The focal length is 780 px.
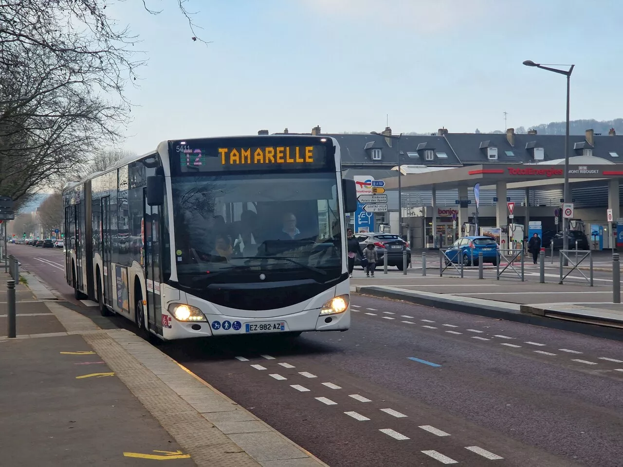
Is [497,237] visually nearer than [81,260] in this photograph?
No

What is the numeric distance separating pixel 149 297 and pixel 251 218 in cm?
227

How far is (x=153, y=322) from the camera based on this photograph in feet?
36.7

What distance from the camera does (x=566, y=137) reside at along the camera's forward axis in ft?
117

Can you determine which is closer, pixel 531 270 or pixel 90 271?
pixel 90 271

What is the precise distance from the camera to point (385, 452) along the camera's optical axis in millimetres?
5871

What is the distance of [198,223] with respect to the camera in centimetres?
1020

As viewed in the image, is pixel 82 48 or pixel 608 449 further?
pixel 82 48

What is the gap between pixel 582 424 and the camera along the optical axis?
261 inches

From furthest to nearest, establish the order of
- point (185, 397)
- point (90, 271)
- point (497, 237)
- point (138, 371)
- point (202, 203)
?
1. point (497, 237)
2. point (90, 271)
3. point (202, 203)
4. point (138, 371)
5. point (185, 397)

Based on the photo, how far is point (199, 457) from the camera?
5148 millimetres

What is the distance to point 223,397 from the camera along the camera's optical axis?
734 centimetres

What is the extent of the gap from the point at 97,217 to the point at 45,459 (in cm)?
1213

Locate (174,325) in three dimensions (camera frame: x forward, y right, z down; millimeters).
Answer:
(10141, -1783, 1194)

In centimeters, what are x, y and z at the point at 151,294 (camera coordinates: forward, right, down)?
(1119, -230, 87)

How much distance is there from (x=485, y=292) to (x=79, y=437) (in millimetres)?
16023

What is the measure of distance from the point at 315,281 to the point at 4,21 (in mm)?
5724

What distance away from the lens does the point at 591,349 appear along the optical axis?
11266 millimetres

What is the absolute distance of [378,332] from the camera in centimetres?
1336

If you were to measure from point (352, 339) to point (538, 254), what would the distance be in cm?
3117

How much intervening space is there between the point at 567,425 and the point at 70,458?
159 inches

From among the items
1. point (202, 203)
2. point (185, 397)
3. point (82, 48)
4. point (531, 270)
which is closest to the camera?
point (185, 397)

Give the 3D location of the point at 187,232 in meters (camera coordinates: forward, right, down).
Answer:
(10.16, -1.62, -0.01)
